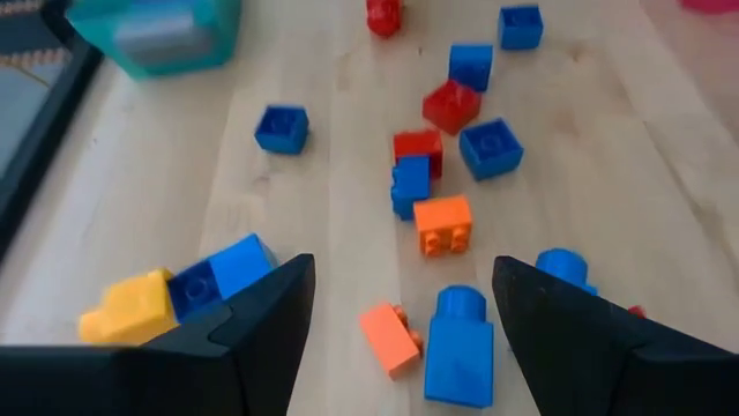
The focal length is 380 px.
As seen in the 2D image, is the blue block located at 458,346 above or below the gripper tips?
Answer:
below
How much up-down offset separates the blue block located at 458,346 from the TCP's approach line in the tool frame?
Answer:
down 69 millimetres
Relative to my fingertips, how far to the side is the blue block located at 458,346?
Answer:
right 32 millimetres
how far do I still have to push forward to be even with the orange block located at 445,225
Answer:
104 millimetres
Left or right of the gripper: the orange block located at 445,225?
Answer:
right
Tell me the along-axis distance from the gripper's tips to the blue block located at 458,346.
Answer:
53 millimetres
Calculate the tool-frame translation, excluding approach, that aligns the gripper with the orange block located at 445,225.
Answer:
right 31 millimetres / down 26 millimetres
